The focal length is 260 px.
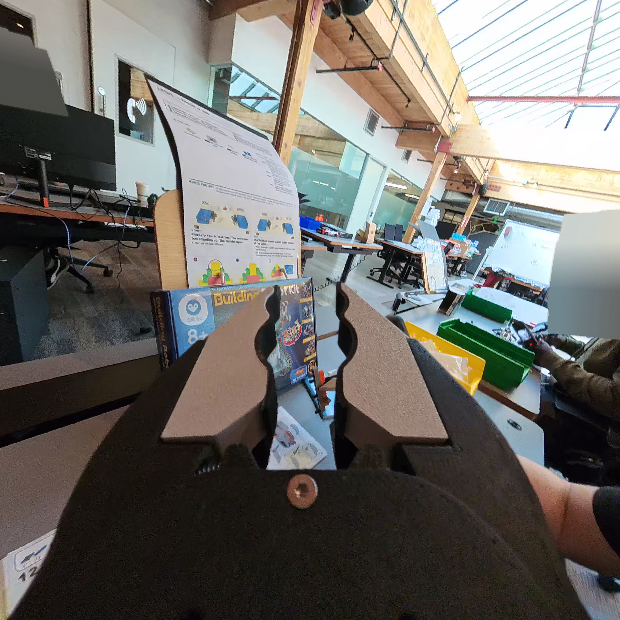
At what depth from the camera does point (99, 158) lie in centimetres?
122.7

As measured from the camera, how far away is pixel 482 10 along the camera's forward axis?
4.004m

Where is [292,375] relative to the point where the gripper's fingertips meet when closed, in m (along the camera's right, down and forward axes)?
(-0.036, 0.153, 0.395)

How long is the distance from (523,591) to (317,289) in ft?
11.214

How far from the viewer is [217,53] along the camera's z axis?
11.659 ft

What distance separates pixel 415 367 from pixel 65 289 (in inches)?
105.02

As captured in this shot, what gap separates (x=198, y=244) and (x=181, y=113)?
235 millimetres

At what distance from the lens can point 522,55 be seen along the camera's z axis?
466.1 centimetres

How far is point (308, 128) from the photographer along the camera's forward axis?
4.822 metres

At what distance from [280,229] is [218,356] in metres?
0.543

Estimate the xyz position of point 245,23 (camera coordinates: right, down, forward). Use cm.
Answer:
(-82.3, -364.4, 330.7)

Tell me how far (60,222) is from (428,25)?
5.448 meters

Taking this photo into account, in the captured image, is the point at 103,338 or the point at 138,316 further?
the point at 138,316

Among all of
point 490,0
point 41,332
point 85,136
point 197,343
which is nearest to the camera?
point 197,343

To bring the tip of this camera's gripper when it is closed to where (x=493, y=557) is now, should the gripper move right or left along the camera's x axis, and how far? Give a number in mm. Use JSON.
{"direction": "right", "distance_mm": 30}

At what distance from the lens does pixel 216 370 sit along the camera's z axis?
8.2 centimetres

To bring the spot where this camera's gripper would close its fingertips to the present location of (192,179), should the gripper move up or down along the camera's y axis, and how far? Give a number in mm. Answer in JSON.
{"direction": "up", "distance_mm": 201}

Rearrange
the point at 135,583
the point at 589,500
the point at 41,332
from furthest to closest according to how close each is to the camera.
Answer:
the point at 41,332
the point at 589,500
the point at 135,583

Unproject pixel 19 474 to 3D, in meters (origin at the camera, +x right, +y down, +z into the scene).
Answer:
(-0.348, 0.196, 0.311)

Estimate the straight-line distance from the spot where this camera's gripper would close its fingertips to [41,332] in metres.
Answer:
2.015

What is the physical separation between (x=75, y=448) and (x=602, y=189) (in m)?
7.882

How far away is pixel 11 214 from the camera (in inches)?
42.84

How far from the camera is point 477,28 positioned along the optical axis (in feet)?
14.114

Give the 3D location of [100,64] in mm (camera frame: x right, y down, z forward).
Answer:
(-2388, -2804, 2966)

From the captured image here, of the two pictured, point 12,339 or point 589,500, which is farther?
point 12,339

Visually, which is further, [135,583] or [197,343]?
[197,343]

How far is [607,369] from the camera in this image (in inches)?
36.44
